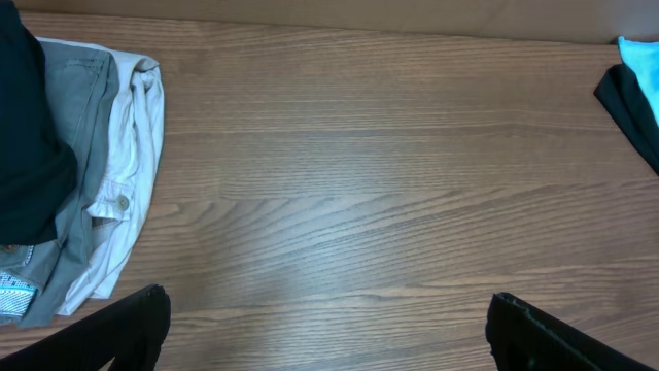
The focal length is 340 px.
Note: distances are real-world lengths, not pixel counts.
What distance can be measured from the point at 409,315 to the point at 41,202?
15.51 inches

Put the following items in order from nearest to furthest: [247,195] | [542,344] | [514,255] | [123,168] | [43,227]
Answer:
[542,344], [43,227], [123,168], [247,195], [514,255]

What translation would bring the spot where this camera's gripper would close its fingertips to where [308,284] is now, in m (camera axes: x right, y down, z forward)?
(-0.026, 0.085, 0.307)

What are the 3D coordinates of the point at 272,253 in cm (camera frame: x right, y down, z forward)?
(-7.0, 8.0, 40.3)

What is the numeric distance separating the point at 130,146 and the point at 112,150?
0.019 meters

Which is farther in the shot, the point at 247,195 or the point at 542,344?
the point at 247,195

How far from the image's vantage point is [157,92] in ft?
1.273

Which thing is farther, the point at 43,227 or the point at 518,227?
the point at 518,227

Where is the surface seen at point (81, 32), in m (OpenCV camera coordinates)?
(-0.314, -0.194, 0.418)

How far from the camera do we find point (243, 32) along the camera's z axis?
1.522 ft

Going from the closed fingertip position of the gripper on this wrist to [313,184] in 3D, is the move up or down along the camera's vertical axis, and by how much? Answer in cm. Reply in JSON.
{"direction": "up", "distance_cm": 3.5}

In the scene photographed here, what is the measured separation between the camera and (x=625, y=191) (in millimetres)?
534

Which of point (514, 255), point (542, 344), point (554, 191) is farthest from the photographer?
point (554, 191)

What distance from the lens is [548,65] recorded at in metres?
0.565

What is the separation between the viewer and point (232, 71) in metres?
0.447

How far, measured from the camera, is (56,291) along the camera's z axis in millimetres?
298

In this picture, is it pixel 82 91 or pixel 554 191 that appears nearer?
pixel 82 91

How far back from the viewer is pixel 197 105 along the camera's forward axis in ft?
1.398

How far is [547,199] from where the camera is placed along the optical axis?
50.0cm

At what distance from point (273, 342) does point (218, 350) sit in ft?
0.195

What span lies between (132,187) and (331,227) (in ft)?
0.760

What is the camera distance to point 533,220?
0.487 meters

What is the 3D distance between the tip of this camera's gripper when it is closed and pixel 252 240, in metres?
0.321

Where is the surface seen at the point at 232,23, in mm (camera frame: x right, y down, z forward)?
(-137, -227, 464)

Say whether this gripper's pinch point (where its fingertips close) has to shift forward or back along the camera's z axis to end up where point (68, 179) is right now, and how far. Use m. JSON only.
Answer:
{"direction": "forward", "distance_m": 0.189}

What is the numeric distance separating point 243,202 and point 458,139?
0.320 metres

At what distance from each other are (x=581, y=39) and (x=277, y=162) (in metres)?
0.593
